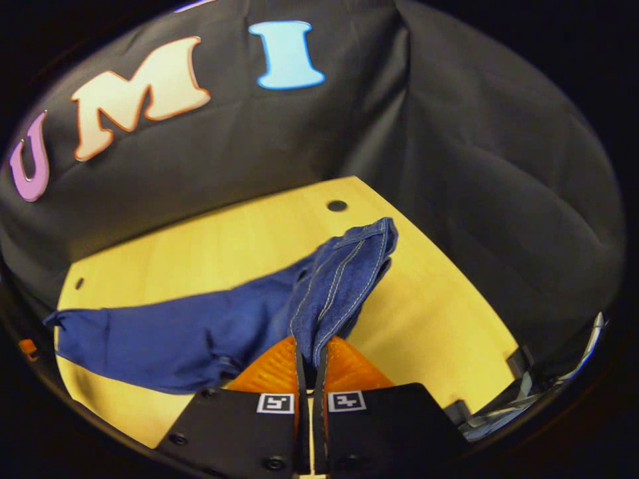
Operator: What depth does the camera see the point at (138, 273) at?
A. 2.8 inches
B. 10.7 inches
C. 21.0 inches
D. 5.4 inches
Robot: B. 10.7 inches
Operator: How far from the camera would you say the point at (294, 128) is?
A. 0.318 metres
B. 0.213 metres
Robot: A. 0.318 metres
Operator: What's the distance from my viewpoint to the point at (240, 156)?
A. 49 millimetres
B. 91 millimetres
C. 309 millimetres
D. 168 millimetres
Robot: C. 309 millimetres
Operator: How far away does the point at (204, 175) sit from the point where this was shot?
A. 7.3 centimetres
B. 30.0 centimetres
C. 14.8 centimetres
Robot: B. 30.0 centimetres
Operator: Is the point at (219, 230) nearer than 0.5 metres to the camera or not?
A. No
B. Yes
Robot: B. Yes
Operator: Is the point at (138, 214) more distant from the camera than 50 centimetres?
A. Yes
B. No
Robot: B. No
